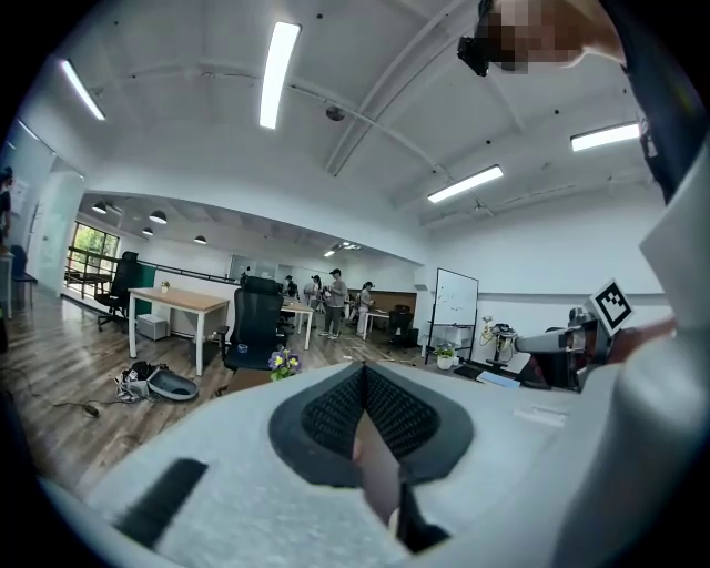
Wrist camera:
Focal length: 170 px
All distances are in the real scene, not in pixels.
The spot at pixel <255, 296> and the spot at pixel <386, 302> sit about 14.4ft from each other.
Looking at the spot at pixel <293, 145> and the spot at pixel <386, 302>, what sits nearer the lens is the spot at pixel <293, 145>.
Of the spot at pixel <344, 151> and the spot at pixel <255, 296>, the more remote from the camera is the spot at pixel <344, 151>.
The camera is separated from the spot at pixel <367, 175> by 10.2ft.
Of the spot at pixel <494, 296> and the spot at pixel <449, 158>, the one with the larger depth is the spot at pixel <494, 296>.
